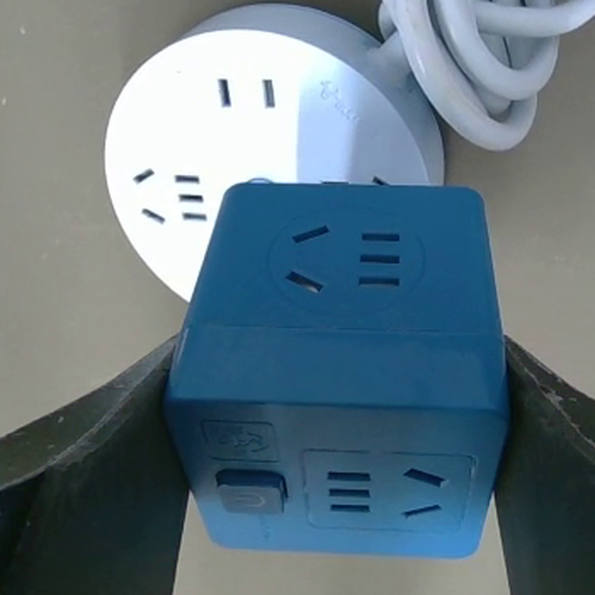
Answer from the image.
Before I do anything, I need to know how wide the blue cube socket adapter seen at (335, 352) is.
5.6 cm
Tell me the distance from the camera to the blue cube socket adapter seen at (335, 352).
11.3 cm
